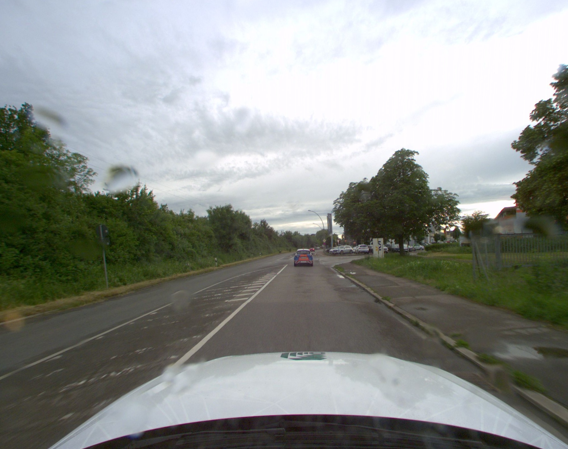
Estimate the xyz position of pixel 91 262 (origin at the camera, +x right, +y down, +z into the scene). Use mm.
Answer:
(-10636, 2122, 15701)

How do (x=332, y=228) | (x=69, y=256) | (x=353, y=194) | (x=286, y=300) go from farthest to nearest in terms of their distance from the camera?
(x=332, y=228)
(x=353, y=194)
(x=69, y=256)
(x=286, y=300)

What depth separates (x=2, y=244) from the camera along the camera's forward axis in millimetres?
12034

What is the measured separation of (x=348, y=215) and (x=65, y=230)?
21206mm

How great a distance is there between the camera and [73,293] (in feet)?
39.4

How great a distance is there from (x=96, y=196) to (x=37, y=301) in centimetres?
1380

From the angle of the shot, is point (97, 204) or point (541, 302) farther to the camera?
point (97, 204)

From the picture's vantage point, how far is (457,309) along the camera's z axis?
5761 millimetres

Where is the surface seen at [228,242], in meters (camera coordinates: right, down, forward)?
(-8.31, 2.75, 42.19)

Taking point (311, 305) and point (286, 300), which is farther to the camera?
point (286, 300)

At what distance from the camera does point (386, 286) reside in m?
9.34

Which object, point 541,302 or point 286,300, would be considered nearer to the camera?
point 541,302

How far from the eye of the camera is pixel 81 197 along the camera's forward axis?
71.4 ft

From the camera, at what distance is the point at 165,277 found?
55.7 feet

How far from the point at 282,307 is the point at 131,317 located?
3737 mm

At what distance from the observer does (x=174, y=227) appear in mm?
32794

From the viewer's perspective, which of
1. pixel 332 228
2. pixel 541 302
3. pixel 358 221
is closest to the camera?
pixel 541 302

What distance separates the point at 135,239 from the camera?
68.6 feet

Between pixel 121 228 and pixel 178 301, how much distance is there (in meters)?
13.5

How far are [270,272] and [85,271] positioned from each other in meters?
9.76

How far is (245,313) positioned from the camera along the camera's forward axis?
651 cm

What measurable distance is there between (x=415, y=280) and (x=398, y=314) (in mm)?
4981

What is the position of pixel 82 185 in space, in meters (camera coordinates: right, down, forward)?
(-13.44, -2.51, 19.45)
